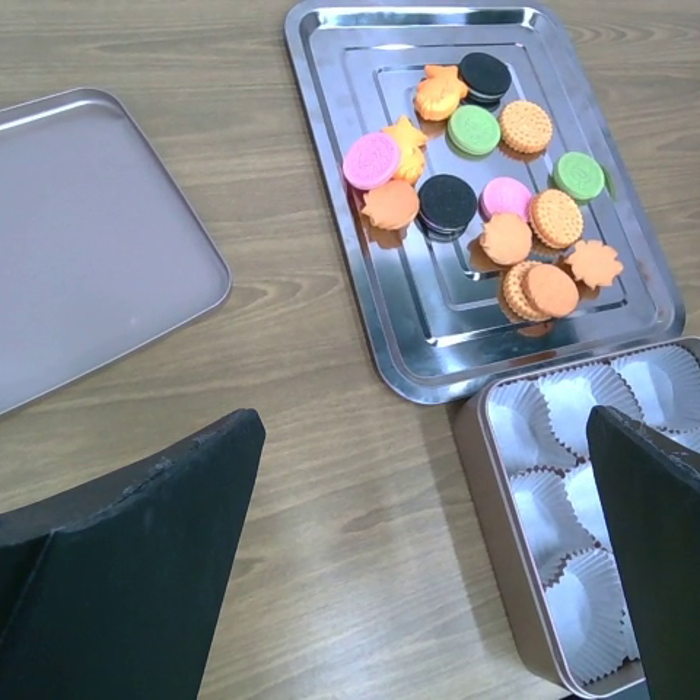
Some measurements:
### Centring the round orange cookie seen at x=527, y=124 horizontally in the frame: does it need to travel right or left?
Left

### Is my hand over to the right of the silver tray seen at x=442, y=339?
No

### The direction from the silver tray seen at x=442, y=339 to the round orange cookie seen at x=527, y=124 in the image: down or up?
Up

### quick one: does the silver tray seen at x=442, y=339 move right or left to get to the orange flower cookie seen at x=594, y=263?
Right

